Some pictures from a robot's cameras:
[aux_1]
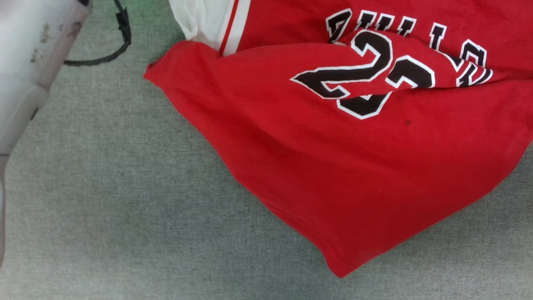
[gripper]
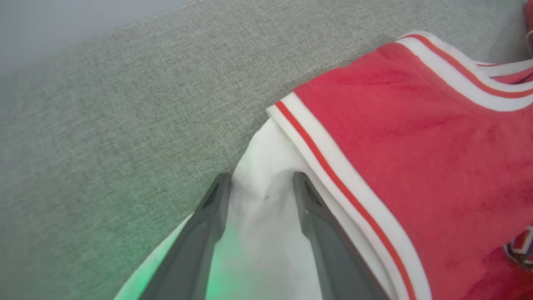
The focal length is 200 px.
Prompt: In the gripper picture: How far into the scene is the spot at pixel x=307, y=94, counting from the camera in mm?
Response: 122

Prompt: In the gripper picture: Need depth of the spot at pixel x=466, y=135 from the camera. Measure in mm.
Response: 128

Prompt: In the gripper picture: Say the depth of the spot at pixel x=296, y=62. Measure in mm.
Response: 132

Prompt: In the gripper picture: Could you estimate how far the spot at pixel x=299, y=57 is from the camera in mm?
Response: 133

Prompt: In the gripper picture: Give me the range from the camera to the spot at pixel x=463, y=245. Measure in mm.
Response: 107

